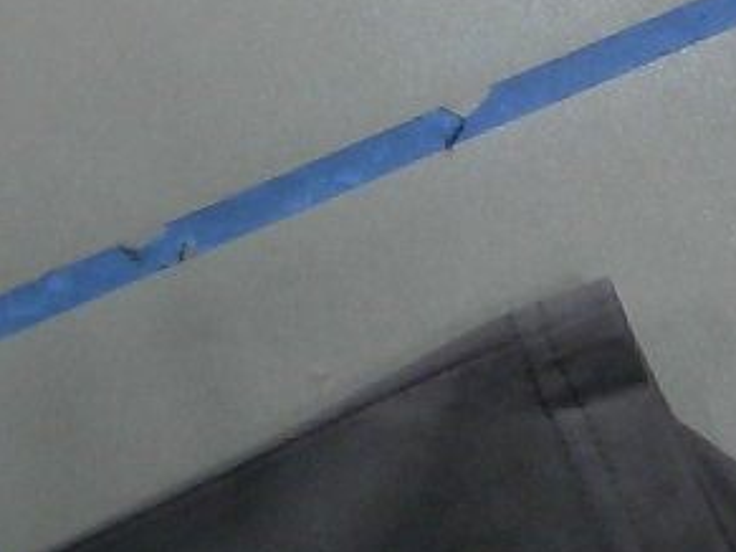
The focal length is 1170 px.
* **the spot at 570,302 distance from viewpoint:** 24cm.
* **depth to the spot at 3,87:** 29cm.
* **dist the spot at 410,74 to the spot at 631,82:** 5cm.
* **estimated depth of the spot at 486,262:** 25cm.
* **line length the spot at 3,87 to the spot at 646,178:** 16cm.
* **spatial distance the spot at 570,302 to the spot at 418,79:** 6cm.
* **the spot at 646,178 distance from viewpoint:** 25cm.
